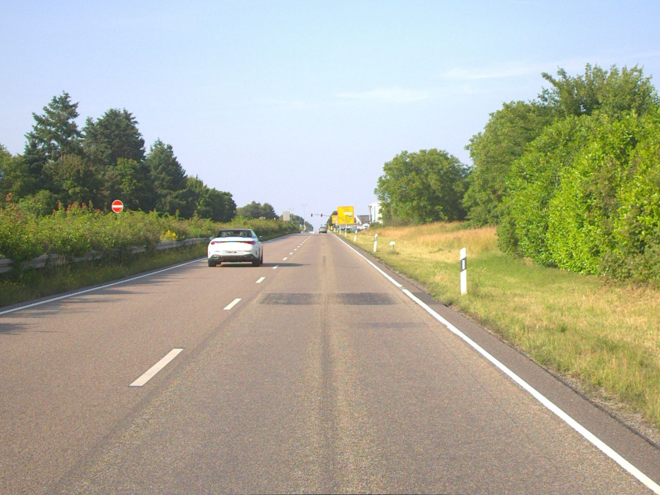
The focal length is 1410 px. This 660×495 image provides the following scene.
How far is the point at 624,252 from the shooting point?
34.5 m

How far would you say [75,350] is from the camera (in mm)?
16919

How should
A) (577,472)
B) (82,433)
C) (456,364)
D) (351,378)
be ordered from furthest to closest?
(456,364), (351,378), (82,433), (577,472)

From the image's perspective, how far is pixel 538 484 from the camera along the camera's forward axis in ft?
27.6

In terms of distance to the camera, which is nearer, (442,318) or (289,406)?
(289,406)

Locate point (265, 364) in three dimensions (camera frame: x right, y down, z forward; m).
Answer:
(-0.70, 1.27, 15.38)

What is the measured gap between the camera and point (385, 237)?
79.6 m

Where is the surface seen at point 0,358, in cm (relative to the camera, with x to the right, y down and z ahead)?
(-371, 124, 1592)

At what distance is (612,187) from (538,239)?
1009 cm

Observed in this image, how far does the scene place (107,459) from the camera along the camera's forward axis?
9193 mm

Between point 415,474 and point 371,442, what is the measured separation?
1406 mm

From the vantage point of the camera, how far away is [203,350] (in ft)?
55.9

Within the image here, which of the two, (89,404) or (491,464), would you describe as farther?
(89,404)

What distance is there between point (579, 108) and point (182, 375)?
131 feet

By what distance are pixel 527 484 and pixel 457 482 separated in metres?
0.41

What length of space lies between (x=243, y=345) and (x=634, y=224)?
17.0 m

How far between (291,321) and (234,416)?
10743mm

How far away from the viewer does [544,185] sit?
147 ft

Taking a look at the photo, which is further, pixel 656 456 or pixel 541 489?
pixel 656 456

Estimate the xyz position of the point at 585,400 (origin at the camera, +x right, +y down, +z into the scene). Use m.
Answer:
(2.26, 1.34, 12.47)

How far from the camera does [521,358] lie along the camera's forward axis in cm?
1638

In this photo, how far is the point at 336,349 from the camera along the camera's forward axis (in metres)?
17.5

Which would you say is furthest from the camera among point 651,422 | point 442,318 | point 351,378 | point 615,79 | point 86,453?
point 615,79
